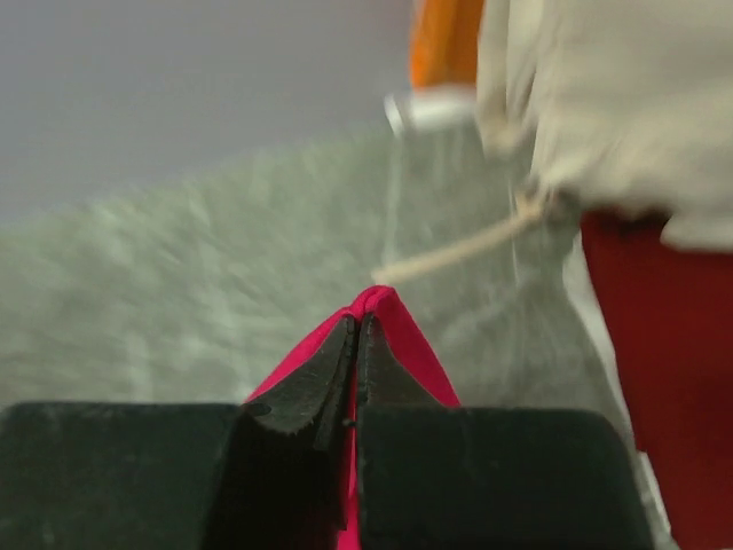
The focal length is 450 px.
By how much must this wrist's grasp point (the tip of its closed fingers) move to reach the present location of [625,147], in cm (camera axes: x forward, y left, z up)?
(7.0, -12.8, 8.0)

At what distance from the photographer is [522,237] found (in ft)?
1.367

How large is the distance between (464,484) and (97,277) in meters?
0.577

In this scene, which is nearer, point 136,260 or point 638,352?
point 638,352

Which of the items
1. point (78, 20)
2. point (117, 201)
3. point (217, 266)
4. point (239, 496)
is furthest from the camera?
point (117, 201)

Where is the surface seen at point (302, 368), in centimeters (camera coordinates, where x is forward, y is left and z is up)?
(10.0, 1.6, -2.1)

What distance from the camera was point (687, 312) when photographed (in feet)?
1.045

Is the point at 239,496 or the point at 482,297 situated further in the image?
the point at 482,297

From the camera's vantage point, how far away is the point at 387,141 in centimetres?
47.8

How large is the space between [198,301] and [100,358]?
0.410 feet

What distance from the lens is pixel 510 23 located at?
226mm

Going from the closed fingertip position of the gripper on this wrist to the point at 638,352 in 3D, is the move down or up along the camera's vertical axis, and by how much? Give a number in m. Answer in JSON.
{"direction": "down", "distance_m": 0.039}

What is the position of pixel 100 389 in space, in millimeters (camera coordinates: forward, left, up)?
(466, 288, -121)

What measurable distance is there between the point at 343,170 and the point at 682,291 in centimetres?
32.5

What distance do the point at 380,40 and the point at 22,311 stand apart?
50.0 centimetres

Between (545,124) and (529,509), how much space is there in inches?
8.94

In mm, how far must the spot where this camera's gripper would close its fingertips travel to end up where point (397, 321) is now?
20

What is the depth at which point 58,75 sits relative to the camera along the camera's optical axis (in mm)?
361

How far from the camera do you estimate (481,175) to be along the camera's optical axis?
0.443 m

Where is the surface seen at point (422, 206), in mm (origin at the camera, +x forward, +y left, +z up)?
(447, -46, 65)

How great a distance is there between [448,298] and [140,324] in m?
0.326

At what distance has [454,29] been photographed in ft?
0.929

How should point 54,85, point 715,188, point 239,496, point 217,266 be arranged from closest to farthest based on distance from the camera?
point 239,496
point 715,188
point 54,85
point 217,266

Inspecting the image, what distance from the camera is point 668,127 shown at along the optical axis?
206mm

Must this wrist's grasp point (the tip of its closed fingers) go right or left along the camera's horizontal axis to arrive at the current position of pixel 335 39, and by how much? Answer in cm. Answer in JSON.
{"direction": "left", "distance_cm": 2.8}

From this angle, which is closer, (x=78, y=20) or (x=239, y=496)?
(x=239, y=496)

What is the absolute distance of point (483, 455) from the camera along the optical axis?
0.032 m
